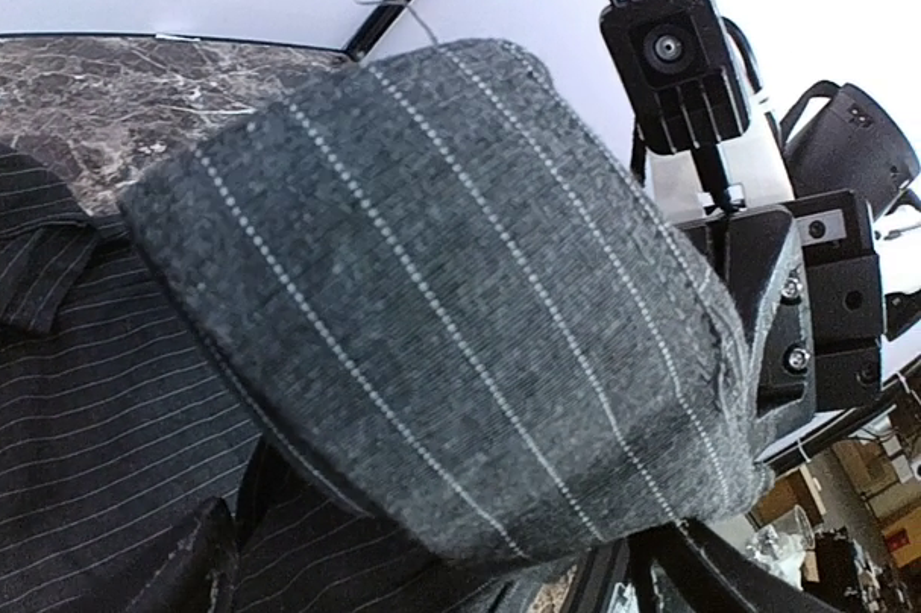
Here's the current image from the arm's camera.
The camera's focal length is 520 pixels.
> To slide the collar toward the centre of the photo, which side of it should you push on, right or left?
Left.
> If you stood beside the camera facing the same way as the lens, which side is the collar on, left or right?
Left.
